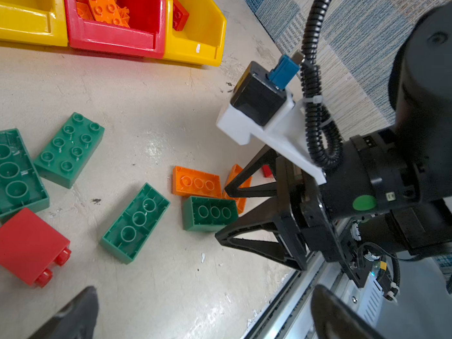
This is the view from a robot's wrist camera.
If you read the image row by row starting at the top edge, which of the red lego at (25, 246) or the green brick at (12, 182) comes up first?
The green brick
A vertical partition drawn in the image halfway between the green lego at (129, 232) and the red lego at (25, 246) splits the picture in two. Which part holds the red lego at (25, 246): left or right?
Left
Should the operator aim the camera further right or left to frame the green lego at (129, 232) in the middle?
Left
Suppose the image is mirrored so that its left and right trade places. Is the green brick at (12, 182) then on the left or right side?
Right
